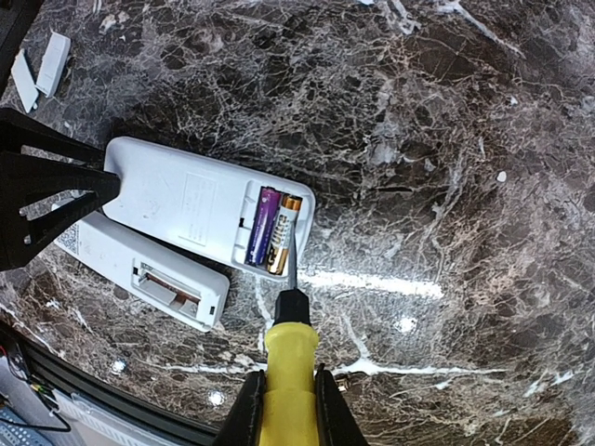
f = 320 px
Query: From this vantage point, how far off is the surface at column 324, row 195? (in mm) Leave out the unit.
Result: 166
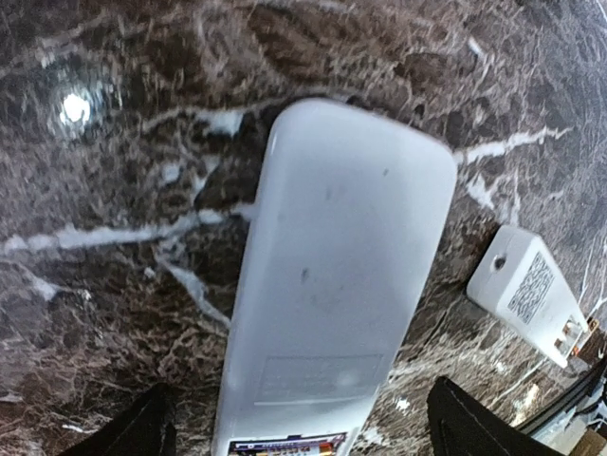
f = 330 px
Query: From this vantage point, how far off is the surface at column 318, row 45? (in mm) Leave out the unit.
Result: 80
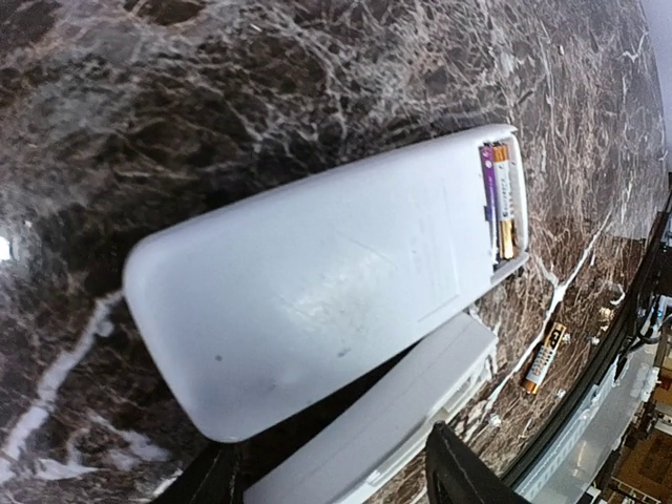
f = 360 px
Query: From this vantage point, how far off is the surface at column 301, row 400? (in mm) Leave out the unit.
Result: 83
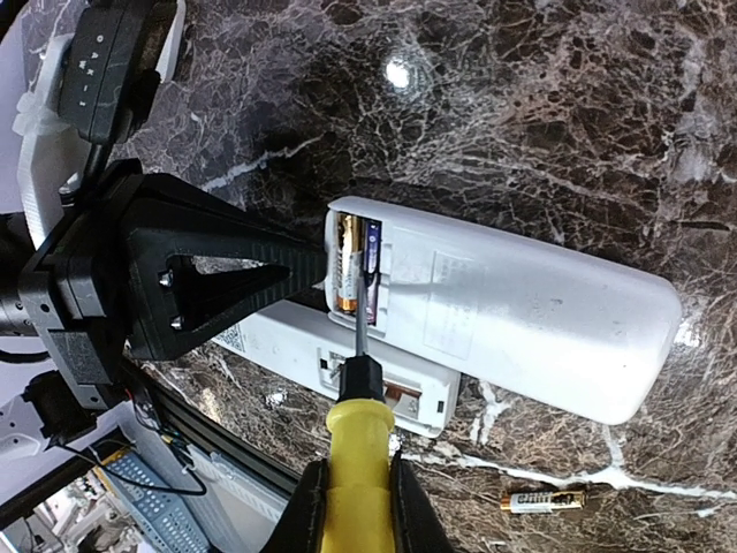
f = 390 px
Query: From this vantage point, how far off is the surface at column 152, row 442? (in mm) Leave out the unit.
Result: 522
